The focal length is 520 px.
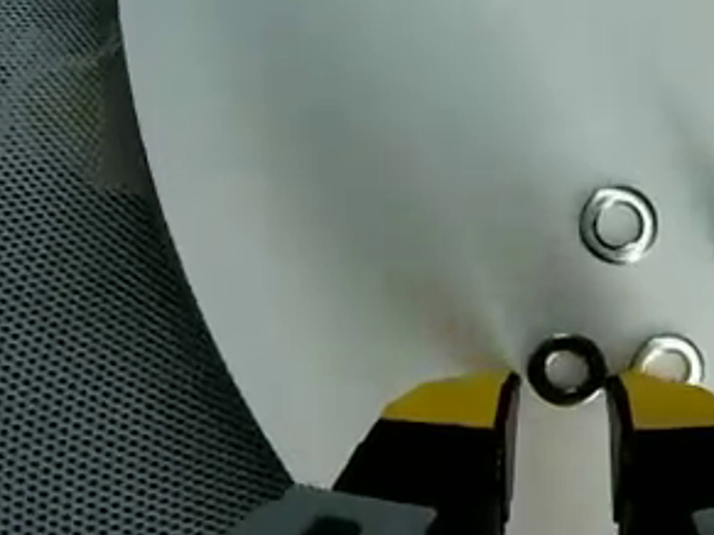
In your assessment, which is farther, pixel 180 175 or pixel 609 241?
pixel 180 175

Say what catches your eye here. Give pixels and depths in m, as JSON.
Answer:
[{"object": "dark washer", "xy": [565, 369], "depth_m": 0.123}]

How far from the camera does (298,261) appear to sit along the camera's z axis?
0.147 meters

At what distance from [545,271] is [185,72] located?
0.129 m

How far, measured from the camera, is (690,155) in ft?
0.347

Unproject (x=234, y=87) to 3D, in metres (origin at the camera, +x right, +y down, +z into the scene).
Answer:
(-0.041, -0.052, 0.152)

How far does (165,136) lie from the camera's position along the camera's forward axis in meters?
0.164

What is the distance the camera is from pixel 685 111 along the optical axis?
10.5 cm

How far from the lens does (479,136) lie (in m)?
0.125

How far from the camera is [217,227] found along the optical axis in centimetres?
15.7

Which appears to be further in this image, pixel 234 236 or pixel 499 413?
pixel 234 236

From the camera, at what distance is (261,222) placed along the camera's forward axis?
0.495ft

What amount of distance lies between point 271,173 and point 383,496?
9.9 centimetres

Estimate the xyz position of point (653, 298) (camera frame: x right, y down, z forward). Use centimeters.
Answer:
(7.1, 1.0, 11.3)

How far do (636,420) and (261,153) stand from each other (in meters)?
0.119

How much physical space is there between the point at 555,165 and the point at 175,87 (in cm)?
12.5

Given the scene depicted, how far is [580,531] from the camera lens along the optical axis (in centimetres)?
12.6

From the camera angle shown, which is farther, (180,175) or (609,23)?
(180,175)
